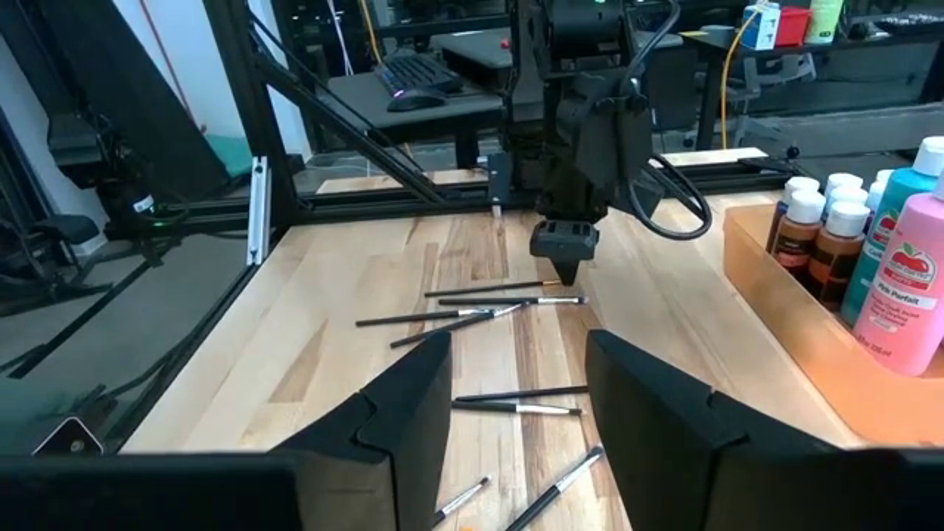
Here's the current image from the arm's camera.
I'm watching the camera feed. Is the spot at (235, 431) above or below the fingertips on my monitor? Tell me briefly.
The spot at (235, 431) appears below the fingertips in the image.
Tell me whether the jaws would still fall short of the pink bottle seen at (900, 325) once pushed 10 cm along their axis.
yes
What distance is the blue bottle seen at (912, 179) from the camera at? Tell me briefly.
35.1 cm, roughly.
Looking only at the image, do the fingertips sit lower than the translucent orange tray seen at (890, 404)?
No.
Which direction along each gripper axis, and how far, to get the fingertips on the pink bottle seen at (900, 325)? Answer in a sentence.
Move the gripper 29.6 cm to the right, 10.8 cm down and 21.4 cm forward.
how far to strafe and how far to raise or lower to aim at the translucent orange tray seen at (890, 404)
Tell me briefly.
Correction is 25.1 cm to the right and 13.5 cm down.
